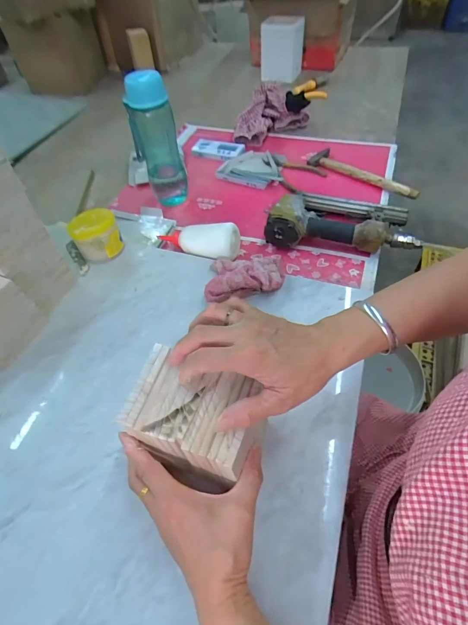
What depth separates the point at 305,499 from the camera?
0.36 meters

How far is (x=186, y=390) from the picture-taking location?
326 millimetres

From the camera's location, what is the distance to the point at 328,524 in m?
0.34

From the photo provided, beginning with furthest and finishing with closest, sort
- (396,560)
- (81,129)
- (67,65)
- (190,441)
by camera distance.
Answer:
(67,65) > (81,129) > (190,441) > (396,560)

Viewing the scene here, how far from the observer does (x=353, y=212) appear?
645mm

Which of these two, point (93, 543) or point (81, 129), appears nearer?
point (93, 543)

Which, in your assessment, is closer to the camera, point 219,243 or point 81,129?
point 219,243

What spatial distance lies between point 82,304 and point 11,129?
85.9 centimetres

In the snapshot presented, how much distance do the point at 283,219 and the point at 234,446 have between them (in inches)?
15.84

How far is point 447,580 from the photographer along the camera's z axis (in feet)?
0.56

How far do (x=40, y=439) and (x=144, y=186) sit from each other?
56.3 centimetres

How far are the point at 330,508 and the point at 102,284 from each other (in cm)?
46.2

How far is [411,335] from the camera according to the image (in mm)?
332

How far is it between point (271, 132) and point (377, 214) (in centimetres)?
42.5

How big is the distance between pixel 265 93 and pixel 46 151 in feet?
2.02

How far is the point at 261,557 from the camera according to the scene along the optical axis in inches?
12.97

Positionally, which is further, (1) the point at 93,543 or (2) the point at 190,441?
(1) the point at 93,543

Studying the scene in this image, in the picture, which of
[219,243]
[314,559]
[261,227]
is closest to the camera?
[314,559]

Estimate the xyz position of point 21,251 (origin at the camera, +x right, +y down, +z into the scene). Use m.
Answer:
(-0.293, -0.084, 0.471)

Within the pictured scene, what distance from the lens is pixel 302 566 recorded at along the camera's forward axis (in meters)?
0.33

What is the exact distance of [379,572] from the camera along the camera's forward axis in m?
0.33

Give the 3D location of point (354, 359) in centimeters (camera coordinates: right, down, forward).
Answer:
(11.1, 4.3, 31.5)

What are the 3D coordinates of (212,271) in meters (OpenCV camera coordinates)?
(-0.036, -0.069, 0.571)
